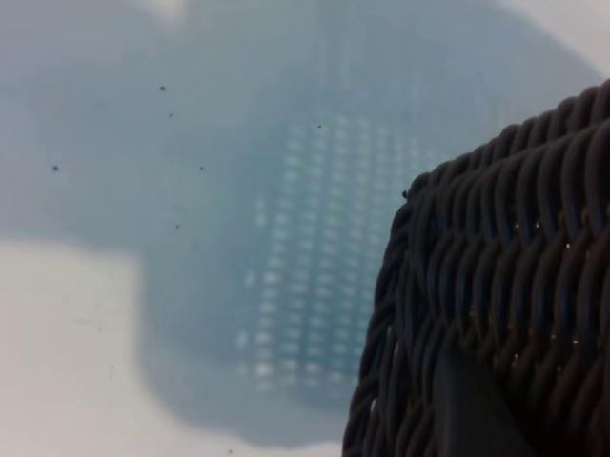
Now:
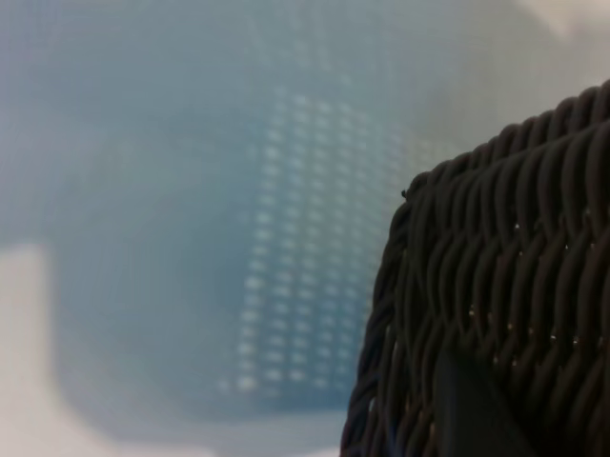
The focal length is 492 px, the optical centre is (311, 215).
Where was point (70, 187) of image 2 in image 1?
[410, 114]
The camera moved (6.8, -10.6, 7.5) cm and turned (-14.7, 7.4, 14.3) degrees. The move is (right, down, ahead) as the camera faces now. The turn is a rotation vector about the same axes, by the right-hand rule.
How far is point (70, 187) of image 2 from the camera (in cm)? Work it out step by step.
Match in image 1: (410, 114)
Lens distortion: small
Corrected for the turn = (410, 114) rotated by (14.7, -7.4, -14.3) degrees = (305, -40)
Shift in x = 305 − 70 = 235 px
Pixels from centre = 305 − 311 = -6 px
Depth = (focal length × move right − pixels from centre × move ahead) / shift = (492 × 6.8 − (-6) × 7.5) / 235 = (3345.6 − (-45)) / 235 = 3390.6 / 235 = 14.4 cm
